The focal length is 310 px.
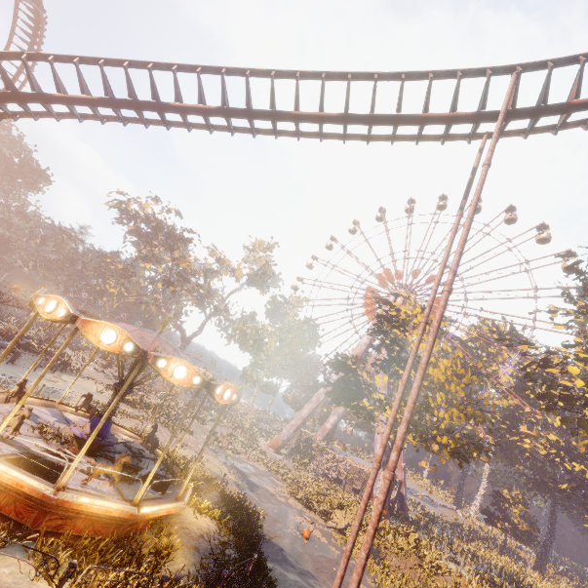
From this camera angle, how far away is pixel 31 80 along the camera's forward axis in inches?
451

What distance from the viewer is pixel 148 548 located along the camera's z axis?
8.50m

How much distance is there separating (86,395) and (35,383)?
237 inches

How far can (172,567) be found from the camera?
860 centimetres

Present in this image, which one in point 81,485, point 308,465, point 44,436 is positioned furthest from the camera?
point 308,465

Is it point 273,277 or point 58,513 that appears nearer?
point 58,513

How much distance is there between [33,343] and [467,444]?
35242 mm

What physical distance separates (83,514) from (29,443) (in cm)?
312

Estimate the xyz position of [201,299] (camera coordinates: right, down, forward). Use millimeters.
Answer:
(-16545, 1002, 56027)

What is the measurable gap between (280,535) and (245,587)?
8727mm

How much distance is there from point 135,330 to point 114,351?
2.75 meters

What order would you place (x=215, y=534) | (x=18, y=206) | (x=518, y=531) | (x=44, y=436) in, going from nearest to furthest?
(x=44, y=436)
(x=215, y=534)
(x=518, y=531)
(x=18, y=206)

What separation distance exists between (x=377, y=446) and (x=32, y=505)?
34.4 metres

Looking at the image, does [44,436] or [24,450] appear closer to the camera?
[24,450]

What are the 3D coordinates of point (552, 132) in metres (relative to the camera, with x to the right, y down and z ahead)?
(9.16, -5.74, 10.90)

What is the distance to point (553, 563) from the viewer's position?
171 ft

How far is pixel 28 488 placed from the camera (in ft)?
23.3

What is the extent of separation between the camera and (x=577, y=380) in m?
22.2

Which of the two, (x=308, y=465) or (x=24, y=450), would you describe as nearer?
(x=24, y=450)

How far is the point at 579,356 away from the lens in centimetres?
2105

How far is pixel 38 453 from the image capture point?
8738 mm

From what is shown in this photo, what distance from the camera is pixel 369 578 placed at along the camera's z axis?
17.1m

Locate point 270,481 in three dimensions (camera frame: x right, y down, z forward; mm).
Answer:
(-1986, 16072, 27133)
